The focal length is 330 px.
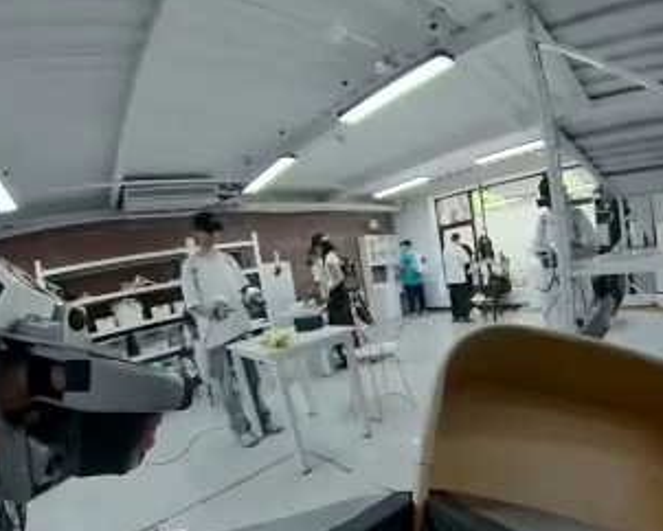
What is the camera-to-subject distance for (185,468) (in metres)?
2.21

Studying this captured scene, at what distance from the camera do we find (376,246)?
17.922 feet

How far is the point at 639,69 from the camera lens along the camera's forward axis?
3.407 feet

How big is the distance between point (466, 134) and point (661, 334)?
3.96 meters

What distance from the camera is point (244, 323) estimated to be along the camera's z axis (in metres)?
2.53

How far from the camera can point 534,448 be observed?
0.11m

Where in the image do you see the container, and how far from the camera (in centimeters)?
(598, 444), 10.6 centimeters

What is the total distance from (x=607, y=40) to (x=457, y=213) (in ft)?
13.98

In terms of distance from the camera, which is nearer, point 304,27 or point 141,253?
point 304,27

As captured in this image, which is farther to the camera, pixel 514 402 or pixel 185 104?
pixel 185 104

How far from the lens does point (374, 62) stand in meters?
2.84

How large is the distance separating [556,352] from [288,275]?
555.1cm

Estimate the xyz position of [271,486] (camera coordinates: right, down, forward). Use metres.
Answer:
(-0.431, 1.291, 1.785)

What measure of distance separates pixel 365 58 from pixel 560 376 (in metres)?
3.26

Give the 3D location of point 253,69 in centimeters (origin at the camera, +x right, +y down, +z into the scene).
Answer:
(-71.3, -165.4, 279.6)

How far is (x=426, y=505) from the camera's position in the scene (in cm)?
8.3

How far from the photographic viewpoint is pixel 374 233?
19.753 feet

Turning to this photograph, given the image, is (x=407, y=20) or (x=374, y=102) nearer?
(x=407, y=20)
